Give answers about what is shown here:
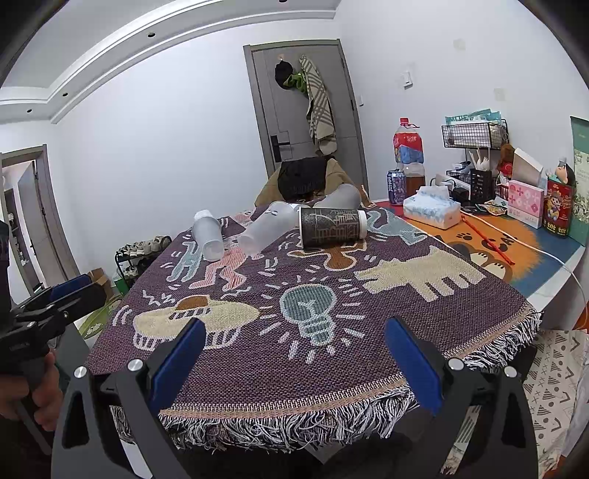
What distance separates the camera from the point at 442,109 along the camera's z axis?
2.551 feet

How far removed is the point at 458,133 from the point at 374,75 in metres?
1.06

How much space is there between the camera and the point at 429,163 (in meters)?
1.07

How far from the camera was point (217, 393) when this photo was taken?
0.19 m

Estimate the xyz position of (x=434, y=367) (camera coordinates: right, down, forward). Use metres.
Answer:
(0.053, 0.044, 0.066)

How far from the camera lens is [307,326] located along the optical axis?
0.27 meters

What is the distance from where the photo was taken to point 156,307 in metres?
0.36

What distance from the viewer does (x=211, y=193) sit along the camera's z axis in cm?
188.1

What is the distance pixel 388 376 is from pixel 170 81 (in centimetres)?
239.1

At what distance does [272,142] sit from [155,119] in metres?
1.14

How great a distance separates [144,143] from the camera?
1.57 meters

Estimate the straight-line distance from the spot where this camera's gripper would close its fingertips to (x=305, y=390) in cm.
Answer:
11.3

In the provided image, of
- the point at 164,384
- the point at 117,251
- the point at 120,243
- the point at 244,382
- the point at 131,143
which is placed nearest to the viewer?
the point at 164,384

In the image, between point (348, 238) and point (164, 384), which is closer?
point (164, 384)

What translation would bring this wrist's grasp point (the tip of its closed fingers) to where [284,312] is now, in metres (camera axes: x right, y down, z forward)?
(-0.016, 0.047, 0.179)

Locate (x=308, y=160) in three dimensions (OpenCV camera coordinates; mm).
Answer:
(78, -518, 1203)

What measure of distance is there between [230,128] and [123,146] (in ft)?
3.66

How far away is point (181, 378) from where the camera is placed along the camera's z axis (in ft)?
0.26

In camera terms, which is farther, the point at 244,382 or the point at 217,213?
the point at 217,213

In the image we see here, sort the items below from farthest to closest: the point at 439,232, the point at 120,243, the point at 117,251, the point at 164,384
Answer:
1. the point at 120,243
2. the point at 117,251
3. the point at 439,232
4. the point at 164,384

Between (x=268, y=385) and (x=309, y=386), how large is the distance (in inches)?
1.62

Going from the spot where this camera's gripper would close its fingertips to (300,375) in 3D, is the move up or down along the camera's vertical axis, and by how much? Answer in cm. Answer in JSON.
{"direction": "down", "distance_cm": 8.9}

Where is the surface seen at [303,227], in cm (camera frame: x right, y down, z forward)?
(1.8, -5.0, 44.3)

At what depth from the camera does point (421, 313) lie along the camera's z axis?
0.25 meters

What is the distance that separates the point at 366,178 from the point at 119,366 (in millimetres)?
2203

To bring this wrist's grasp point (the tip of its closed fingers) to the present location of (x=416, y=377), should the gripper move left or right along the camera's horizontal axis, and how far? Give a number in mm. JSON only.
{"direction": "right", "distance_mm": 50}

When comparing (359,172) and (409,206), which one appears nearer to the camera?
(409,206)
